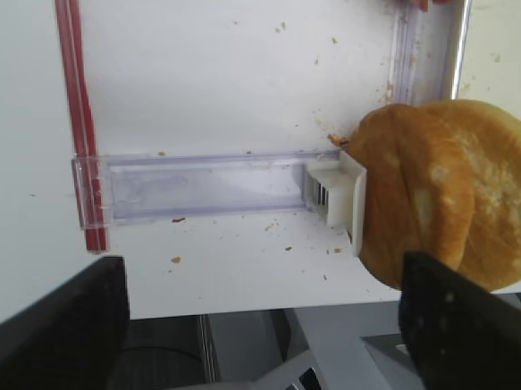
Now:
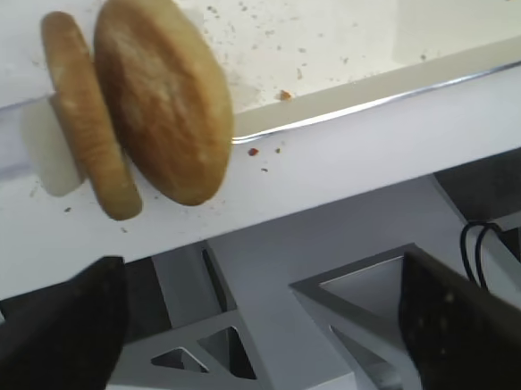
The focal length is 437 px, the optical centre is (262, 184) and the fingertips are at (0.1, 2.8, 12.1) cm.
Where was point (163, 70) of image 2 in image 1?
[511, 184]
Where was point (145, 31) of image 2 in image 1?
[503, 149]
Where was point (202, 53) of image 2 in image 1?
out of view
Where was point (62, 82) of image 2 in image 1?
[446, 181]
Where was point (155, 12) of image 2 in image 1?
out of view
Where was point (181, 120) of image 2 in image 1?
[509, 227]
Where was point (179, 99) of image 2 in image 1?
[517, 211]
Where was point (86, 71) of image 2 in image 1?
[470, 178]
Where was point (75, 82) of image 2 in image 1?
[460, 185]
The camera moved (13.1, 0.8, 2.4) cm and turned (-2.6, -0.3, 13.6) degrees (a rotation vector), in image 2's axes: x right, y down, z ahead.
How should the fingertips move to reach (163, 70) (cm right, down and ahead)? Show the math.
Same point in image 1: (511, 184)
Lens distortion: small
Corrected for the turn = (511, 184) rotated by (2.6, 0.3, -13.6) degrees = (506, 105)
Parallax in x = 506 - 163 = 343 px
Pixels from centre = 506 - 262 = 244 px
Depth = (focal length * move right - pixels from centre * move ahead) / parallax = (437 * 13.1 - 244 * 2.4) / 343 = (5724.7 - 585.6) / 343 = 5139.1 / 343 = 15.0 cm
Right of the camera = (x - centre x) * depth / focal length = (163 - 262) * 15.0 / 437 = -3.4 cm
Down from the camera = (y - centre y) * depth / focal length = (70 - 184) * 15.0 / 437 = -3.9 cm
Offset = (right, down, depth) - fingertips = (-3.4, -3.9, 15.0) - (0.1, 2.8, 12.1) = (-3.5, -6.7, 2.9) cm
Between the fingers? no
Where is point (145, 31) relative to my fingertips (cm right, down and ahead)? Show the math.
Same point in image 1: (503, 149)
Lens distortion: small
Corrected for the turn = (503, 149) rotated by (2.6, 0.3, -13.6) degrees = (490, 72)
Parallax in x = 490 - 145 = 345 px
Pixels from centre = 490 - 262 = 228 px
Depth = (focal length * move right - pixels from centre * move ahead) / parallax = (437 * 13.1 - 228 * 2.4) / 345 = (5724.7 - 547.2) / 345 = 5177.5 / 345 = 15.0 cm
Right of the camera = (x - centre x) * depth / focal length = (145 - 262) * 15.0 / 437 = -4.0 cm
Down from the camera = (y - centre y) * depth / focal length = (31 - 184) * 15.0 / 437 = -5.3 cm
Offset = (right, down, depth) - fingertips = (-4.0, -5.3, 15.0) - (0.1, 2.8, 12.1) = (-4.1, -8.1, 2.9) cm
Between the fingers? no
